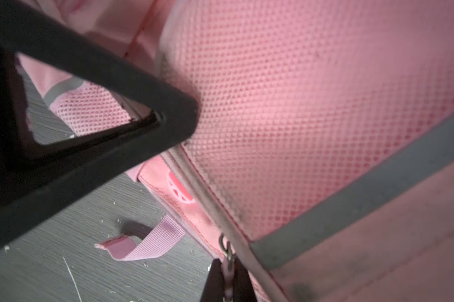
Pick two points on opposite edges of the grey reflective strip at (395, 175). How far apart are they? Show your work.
Actual size ~ 1.1 cm
Endpoints: (386, 160), (405, 190)
Size in pixels = sqrt((405 - 386)**2 + (190 - 160)**2) = 36 px
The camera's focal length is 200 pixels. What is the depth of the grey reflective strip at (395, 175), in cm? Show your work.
Distance from the camera = focal length * actual size / size in pixels = 200 * 1.1 / 36 = 6.1 cm
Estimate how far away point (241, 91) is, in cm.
6.5
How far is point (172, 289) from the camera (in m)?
0.194
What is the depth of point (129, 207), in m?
0.198
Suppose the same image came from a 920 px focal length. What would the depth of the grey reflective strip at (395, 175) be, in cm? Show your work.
Distance from the camera = focal length * actual size / size in pixels = 920 * 1.1 / 36 = 28.1 cm
